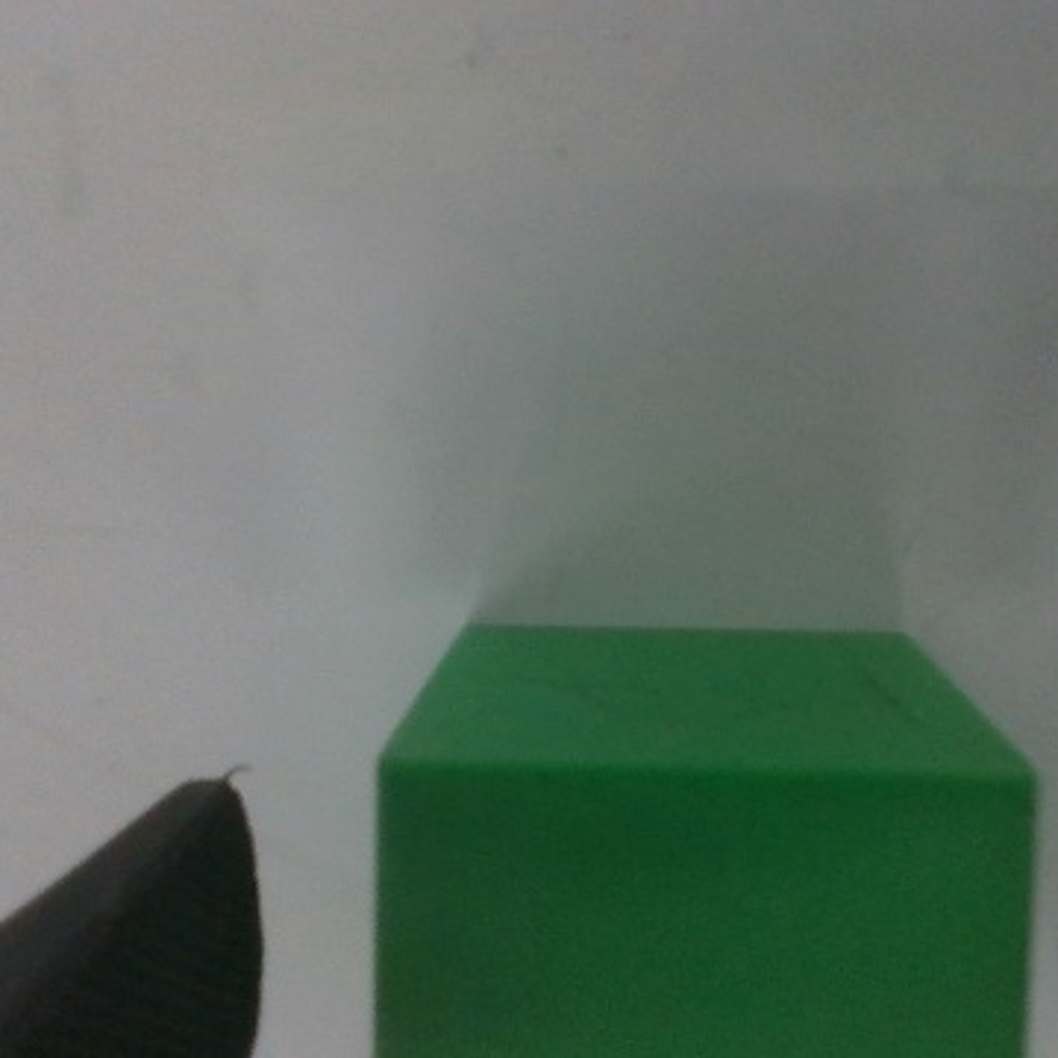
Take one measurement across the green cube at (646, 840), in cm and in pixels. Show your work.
True size ≈ 5.9 cm
Edges: (380, 840), (1033, 840)
Size in the image = 1033 - 380 = 653 px
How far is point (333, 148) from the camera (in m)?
0.156
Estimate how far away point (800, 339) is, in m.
0.158
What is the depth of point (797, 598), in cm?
16.1
